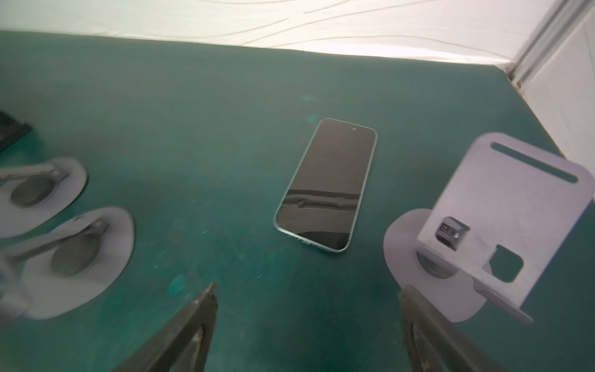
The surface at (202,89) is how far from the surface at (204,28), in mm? Approx. 168mm.
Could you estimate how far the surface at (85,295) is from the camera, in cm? Approx. 16.1cm.
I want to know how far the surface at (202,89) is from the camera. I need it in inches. Approx. 12.3in.
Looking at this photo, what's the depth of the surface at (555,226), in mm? Approx. 109mm.
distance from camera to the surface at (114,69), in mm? Approx. 339mm.
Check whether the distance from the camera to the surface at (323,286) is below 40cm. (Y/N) Y.
